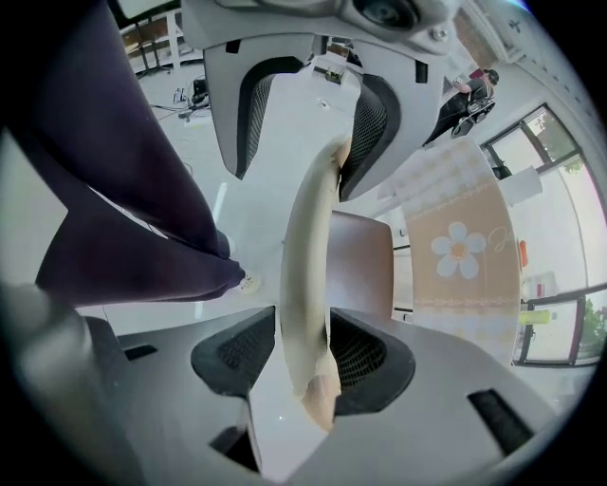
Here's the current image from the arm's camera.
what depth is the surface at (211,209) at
70.5 cm

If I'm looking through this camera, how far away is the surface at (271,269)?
74.1 cm

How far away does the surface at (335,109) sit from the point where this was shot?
116.8 cm

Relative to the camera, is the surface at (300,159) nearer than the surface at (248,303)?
no

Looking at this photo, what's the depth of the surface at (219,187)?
73.3 cm

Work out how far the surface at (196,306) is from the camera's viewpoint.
59.2 cm

